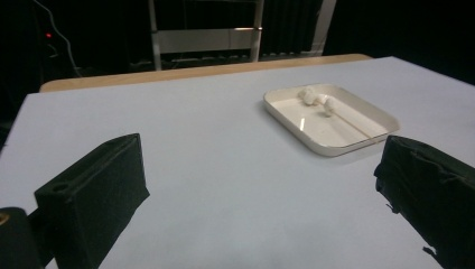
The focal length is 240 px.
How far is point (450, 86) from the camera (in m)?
0.50
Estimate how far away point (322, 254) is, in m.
0.18
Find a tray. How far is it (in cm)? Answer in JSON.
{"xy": [360, 141], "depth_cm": 28.1}
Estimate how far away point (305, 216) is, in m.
0.21
